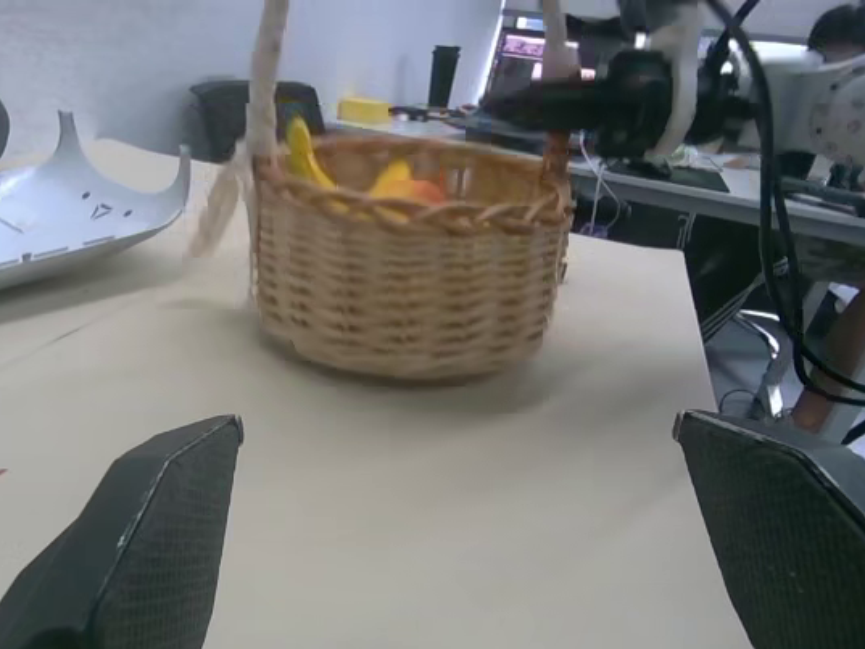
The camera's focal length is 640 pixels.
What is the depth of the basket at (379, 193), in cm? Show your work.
Actual size: about 17.4 cm
Endpoints: (252, 178), (570, 218)
Apparent size = sqrt((570 - 252)^2 + (218 - 178)^2) = 321 px
Distance = focal length * actual size / apparent size = 640 * 17.4 / 321 = 34.7 cm
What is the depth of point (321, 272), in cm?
33.3
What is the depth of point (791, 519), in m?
0.07
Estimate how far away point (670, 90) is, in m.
0.34
